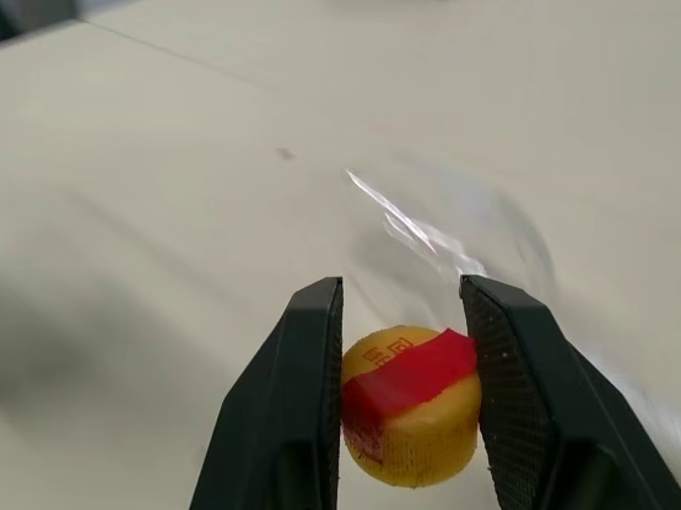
Operator: How much greater is the camera distance to the surface at 383,356 than to the surface at 593,384?
(A) 3.5 cm
(B) 2.0 cm
Robot: (B)
Operator: Given 50 cm, is the surface at 166,258 nearer the camera than that?
(A) No
(B) Yes
Robot: (B)
Operator: I want to know how far the surface at 314,329 is from the camera.
(A) 11.3 cm
(B) 7.3 cm
Robot: (B)
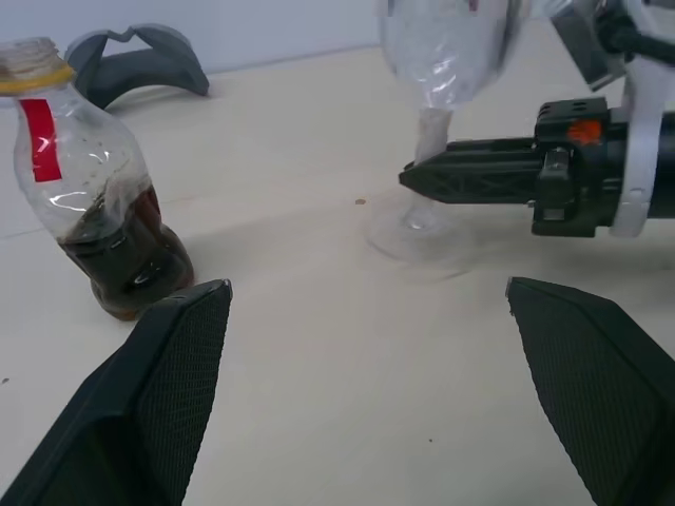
Operator: Given 10 cm, is the surface at 641,365 nearer the camera than that?
(A) No
(B) Yes
Robot: (B)
Operator: I want to know how far the surface at 346,221 is from the camera.
(A) 53.3 cm
(B) 32.4 cm
(C) 87.7 cm
Robot: (B)
